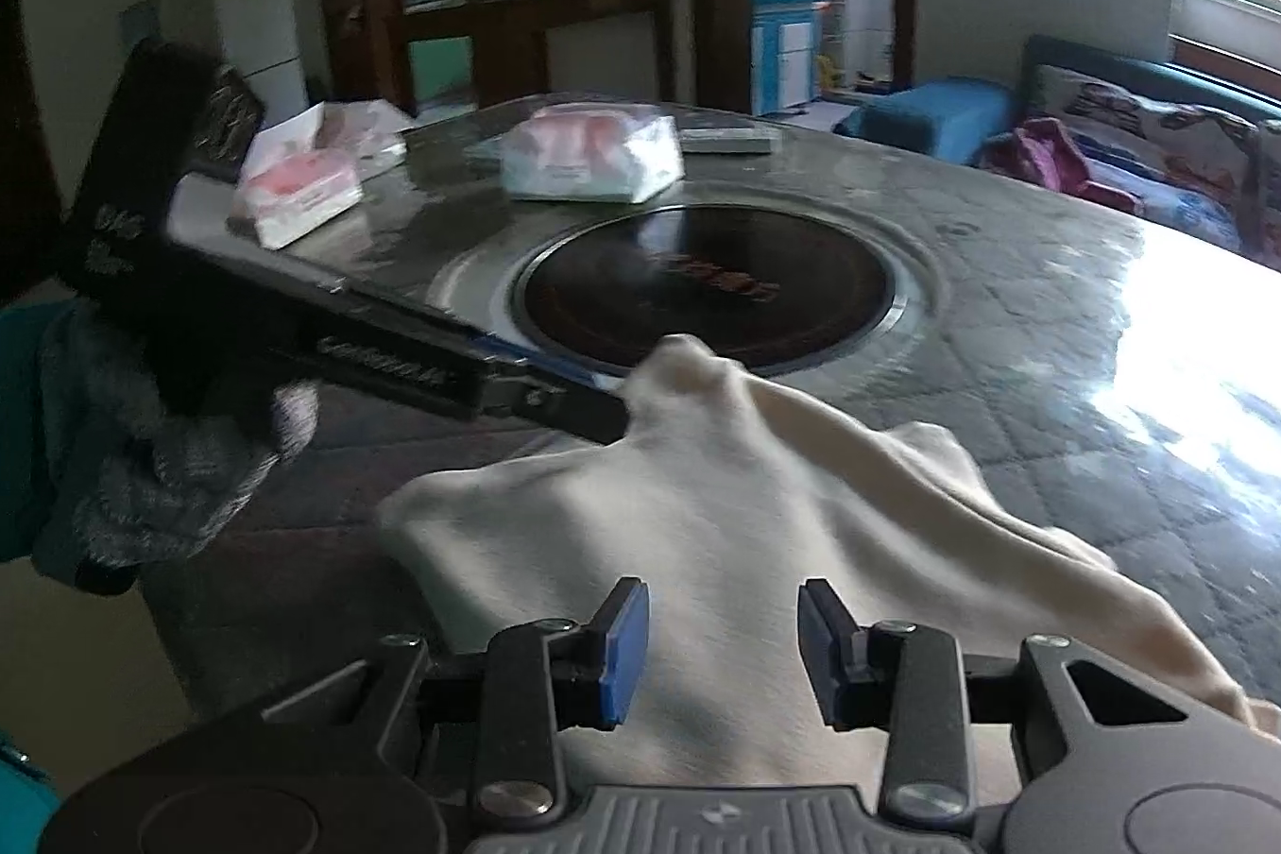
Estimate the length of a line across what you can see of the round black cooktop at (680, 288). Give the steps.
Actual size ≈ 23.3 cm
Edge pixels: (517, 289), (893, 287)
Apparent size = √((893 - 517)² + (289 - 287)²) = 376 px
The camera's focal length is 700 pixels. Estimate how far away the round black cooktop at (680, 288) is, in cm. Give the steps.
Distance from the camera = focal length · actual size / apparent size = 700 · 23.3 / 376 = 43.4 cm
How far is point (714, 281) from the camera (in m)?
0.42
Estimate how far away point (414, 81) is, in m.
3.35
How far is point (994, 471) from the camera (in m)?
0.28
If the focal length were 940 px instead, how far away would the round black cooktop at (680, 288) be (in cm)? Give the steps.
Distance from the camera = focal length · actual size / apparent size = 940 · 23.3 / 376 = 58.2 cm
